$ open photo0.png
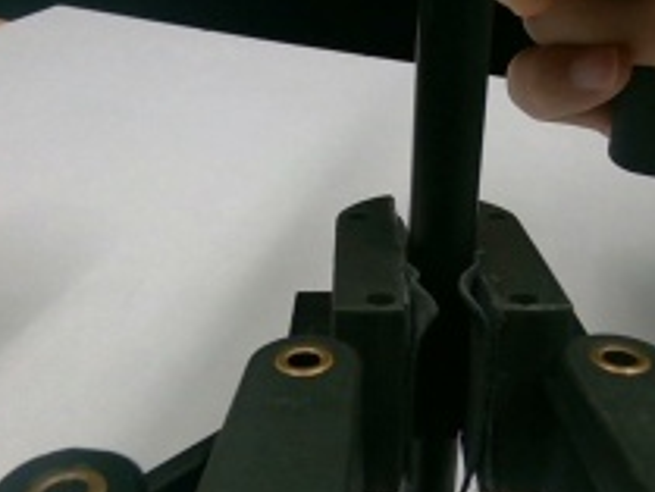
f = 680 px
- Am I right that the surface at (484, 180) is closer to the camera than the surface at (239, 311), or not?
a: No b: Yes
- a
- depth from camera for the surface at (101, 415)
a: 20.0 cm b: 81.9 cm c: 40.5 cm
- a
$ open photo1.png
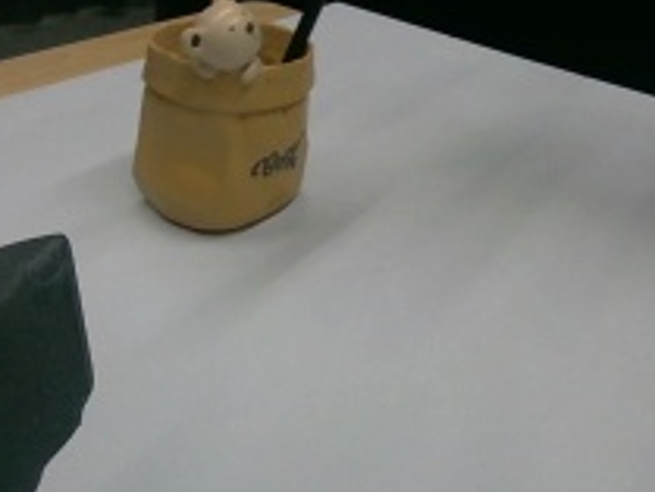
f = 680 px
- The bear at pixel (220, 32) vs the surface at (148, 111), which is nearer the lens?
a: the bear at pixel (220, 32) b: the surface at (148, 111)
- a
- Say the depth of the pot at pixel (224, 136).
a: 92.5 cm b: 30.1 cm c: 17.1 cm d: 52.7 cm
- b
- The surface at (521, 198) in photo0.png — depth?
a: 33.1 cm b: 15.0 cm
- a
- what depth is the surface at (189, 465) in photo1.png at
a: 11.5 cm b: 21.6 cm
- b
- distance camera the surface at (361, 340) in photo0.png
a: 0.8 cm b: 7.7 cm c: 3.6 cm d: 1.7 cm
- b
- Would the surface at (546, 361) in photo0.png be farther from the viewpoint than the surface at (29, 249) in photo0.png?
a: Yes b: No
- b
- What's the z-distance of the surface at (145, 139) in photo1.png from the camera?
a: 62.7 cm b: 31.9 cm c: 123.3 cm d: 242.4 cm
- b
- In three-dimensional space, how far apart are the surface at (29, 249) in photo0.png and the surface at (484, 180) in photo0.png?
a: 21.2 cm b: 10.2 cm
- a
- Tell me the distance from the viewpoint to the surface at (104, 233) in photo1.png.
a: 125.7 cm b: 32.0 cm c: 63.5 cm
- b
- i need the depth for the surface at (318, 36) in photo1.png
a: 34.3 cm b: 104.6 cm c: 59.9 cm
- c
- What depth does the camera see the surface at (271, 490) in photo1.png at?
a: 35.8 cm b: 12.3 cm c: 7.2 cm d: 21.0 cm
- d
